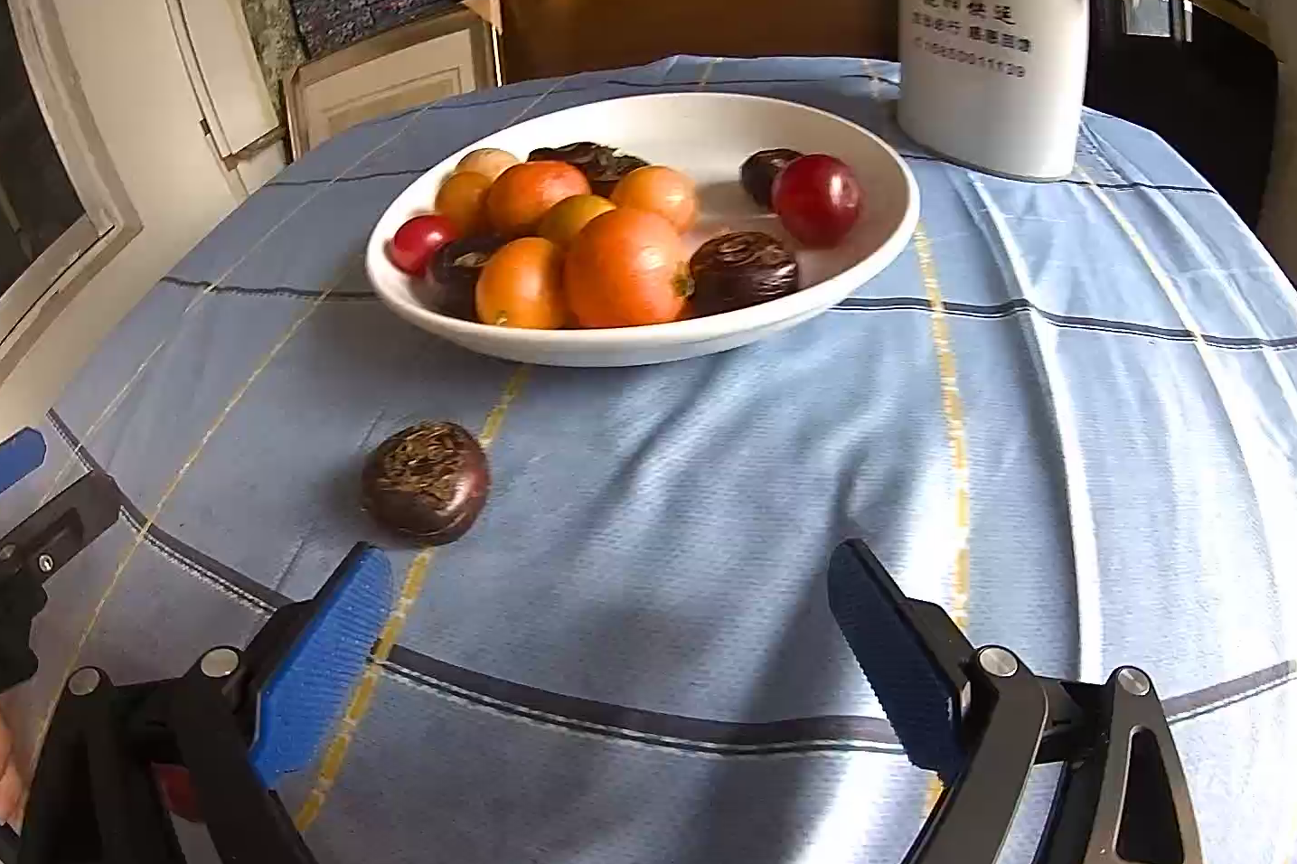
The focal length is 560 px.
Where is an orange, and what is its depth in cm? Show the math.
Location: (625, 270)
Edges: (564, 270), (687, 264)
Span in the image = √((687 − 564)² + (270 − 264)²) = 123 px
Physical span ≈ 4.0 cm
Distance from the camera = focal length × physical span / span in the image = 560 × 4.0 / 123 = 18.2 cm
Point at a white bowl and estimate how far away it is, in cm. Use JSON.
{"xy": [700, 136], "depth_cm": 32.1}
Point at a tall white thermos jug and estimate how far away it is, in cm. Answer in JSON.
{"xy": [977, 58], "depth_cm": 23.5}
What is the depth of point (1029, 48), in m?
0.209
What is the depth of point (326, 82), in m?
1.115
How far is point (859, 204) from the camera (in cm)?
21.1
